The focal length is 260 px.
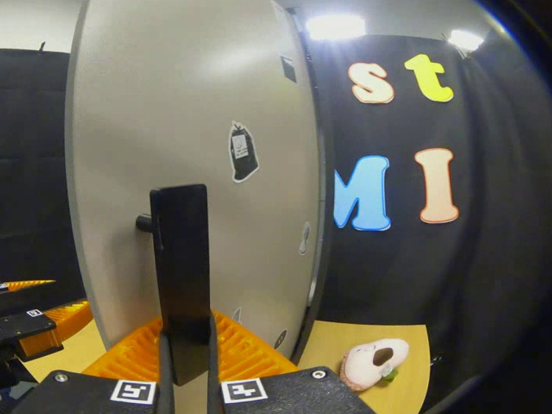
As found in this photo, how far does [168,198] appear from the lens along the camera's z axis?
0.313 feet

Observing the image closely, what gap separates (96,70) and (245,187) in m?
0.140

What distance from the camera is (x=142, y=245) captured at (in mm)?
109

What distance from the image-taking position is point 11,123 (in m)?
0.491

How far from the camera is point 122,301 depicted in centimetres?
9.8

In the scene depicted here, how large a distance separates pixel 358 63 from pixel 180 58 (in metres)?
1.156

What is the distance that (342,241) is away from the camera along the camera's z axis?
0.928 meters

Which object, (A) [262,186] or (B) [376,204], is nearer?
(A) [262,186]

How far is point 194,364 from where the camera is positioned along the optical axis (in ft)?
0.365

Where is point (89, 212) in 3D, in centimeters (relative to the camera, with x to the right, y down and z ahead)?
(-7.6, 0.3, 8.2)

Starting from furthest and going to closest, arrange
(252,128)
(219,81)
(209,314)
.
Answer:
(252,128), (219,81), (209,314)

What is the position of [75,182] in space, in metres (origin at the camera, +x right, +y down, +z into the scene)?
(-0.078, -0.011, 0.076)

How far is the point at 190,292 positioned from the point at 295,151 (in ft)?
0.738

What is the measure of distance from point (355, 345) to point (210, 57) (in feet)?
2.789

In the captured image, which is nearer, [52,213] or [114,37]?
[114,37]

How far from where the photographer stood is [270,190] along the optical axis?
9.22 inches

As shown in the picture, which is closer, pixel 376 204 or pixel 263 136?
pixel 263 136

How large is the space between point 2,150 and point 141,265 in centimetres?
103.0

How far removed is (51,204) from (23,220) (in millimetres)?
146

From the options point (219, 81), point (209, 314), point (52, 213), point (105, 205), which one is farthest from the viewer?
point (52, 213)

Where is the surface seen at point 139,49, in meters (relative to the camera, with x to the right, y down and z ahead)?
(-0.065, -0.100, 0.096)

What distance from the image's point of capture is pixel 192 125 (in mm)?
137

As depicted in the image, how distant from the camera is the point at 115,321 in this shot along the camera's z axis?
9.3 cm
